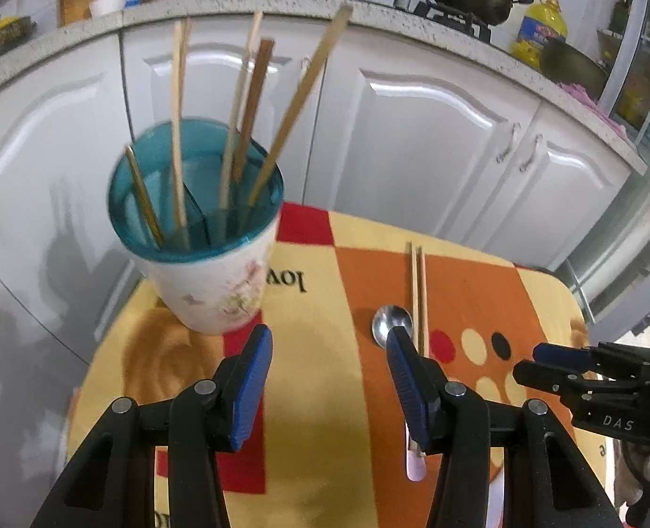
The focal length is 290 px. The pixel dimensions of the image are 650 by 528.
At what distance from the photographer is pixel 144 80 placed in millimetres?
445

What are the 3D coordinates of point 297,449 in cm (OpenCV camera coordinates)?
(-2.1, 13.8, 18.5)

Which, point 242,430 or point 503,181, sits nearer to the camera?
point 242,430

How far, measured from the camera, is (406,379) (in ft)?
0.29

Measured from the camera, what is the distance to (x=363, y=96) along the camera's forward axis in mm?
480

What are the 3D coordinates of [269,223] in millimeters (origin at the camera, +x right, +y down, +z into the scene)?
(-33, -24, 168)

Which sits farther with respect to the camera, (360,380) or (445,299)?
(445,299)

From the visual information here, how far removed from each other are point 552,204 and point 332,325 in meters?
0.73

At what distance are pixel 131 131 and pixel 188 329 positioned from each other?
23.88 inches

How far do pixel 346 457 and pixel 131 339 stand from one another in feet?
0.68

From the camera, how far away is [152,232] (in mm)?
190

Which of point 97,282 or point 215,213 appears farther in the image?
point 97,282

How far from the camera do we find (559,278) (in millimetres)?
794

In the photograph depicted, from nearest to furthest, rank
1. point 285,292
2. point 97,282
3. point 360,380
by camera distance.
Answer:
point 360,380, point 285,292, point 97,282

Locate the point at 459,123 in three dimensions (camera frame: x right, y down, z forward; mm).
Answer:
(270, -284, 493)

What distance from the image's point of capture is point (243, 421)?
0.07 meters

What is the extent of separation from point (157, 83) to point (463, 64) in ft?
2.01

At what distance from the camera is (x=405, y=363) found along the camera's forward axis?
95 millimetres

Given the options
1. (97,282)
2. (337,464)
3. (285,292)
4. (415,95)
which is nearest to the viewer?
(337,464)

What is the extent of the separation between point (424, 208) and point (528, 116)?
0.34 metres

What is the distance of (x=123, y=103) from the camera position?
0.47m

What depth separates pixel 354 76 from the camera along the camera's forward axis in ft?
1.48

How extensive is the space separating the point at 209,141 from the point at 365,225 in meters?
0.21
